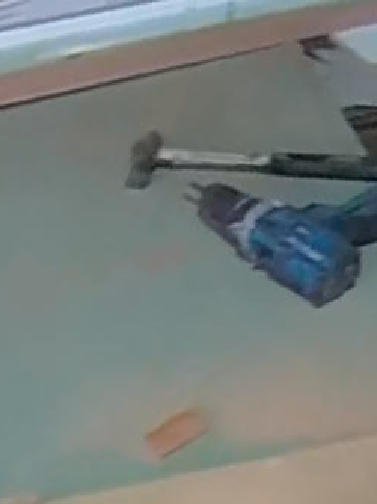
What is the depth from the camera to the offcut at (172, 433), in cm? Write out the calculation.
Edge pixels: (149, 448), (204, 415)
Real size across the view ≈ 5.1 cm
Size in pixels = √((204 - 149)² + (448 - 415)²) = 64 px
Focal length ≈ 910 px
Depth = focal length · real size / size in pixels = 910 · 5.1 / 64 = 72.5 cm
